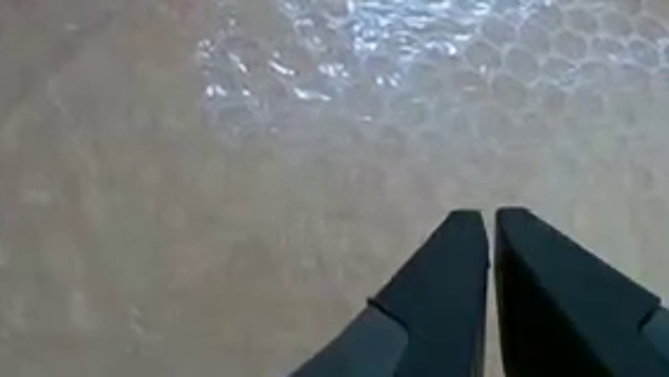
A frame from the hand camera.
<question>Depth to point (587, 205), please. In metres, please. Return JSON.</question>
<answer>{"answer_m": 0.196}</answer>
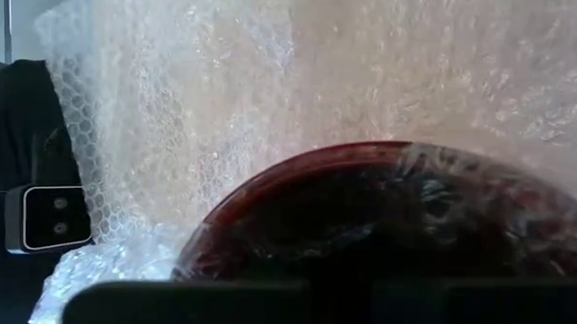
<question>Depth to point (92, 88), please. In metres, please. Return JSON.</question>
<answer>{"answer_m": 0.235}</answer>
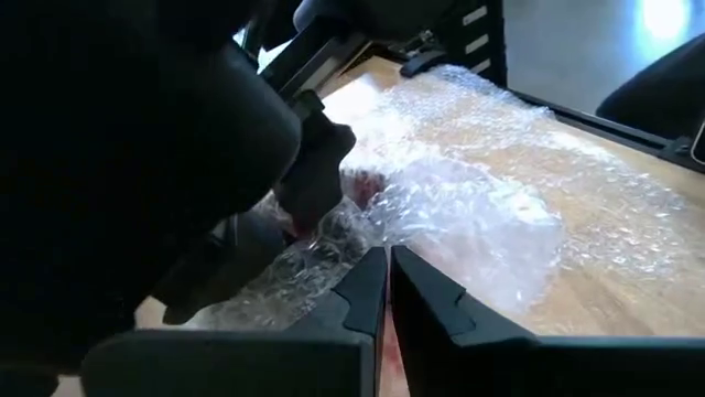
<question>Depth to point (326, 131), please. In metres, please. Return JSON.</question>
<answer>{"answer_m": 0.123}</answer>
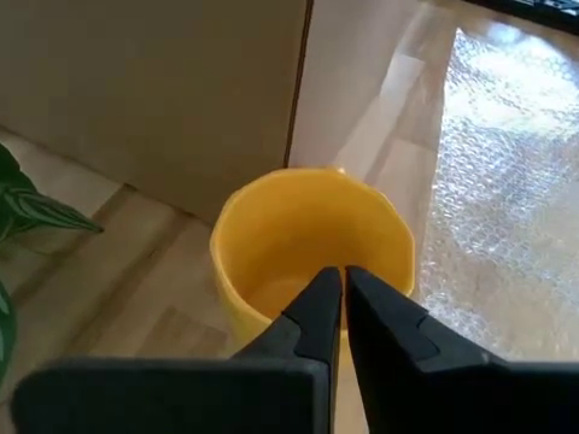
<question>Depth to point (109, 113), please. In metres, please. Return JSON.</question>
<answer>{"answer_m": 0.260}</answer>
